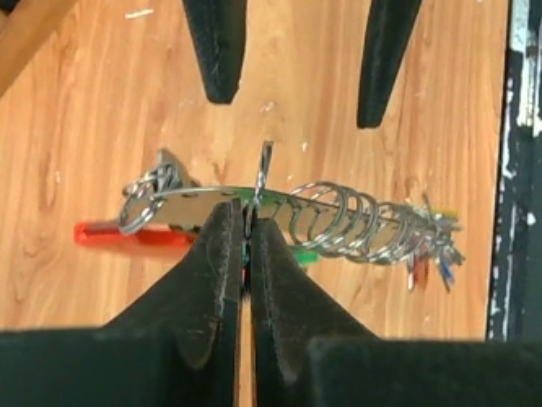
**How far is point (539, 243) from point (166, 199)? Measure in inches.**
~13.6 in.

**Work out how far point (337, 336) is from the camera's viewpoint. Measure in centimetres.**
~7.9 cm.

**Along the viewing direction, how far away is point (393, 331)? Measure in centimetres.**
~45.7 cm.

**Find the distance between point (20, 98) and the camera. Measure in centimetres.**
~55.7 cm.

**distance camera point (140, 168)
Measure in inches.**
~20.5 in.

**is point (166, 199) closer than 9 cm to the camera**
No.

